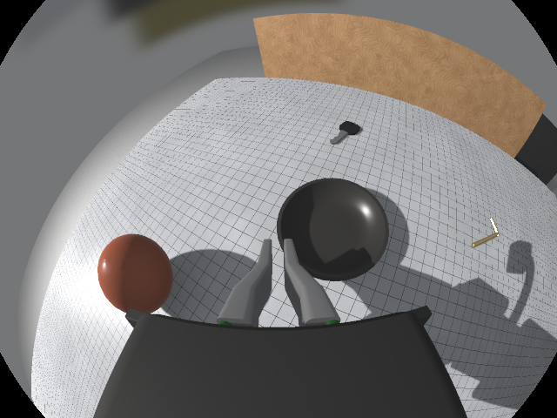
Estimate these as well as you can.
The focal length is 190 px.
**Give the depth of the bowl near (334, 228) relative to the camera. Report lengths in centimetres. Reply in plain English.**
Looks like 15.2cm.

**How far into the scene is the ball near (135, 273), counting from the camera, in centimetres? Reply in plain English.**
9.9cm from the camera.

**Which sits in front relative to the camera, the point at (393, 160) or the point at (332, 222)? Reply in plain English.**
I'd say the point at (332, 222).

**So how far away from us is the hex key near (488, 237) in this picture, in centimetres? Reply in plain English.**
Around 11.5cm.

**What's the distance from my viewpoint to the point at (167, 158), in centimetres? Reply in plain English.**
24.5cm, roughly.

**How far off is the point at (357, 132) from whoever took this picture, in centimetres? Reply in plain English.**
The point at (357, 132) sits about 21.4cm away.

**Which is the closer of the two, the point at (218, 131) or the point at (321, 148)? Reply in plain English.**
The point at (321, 148), by the look of it.

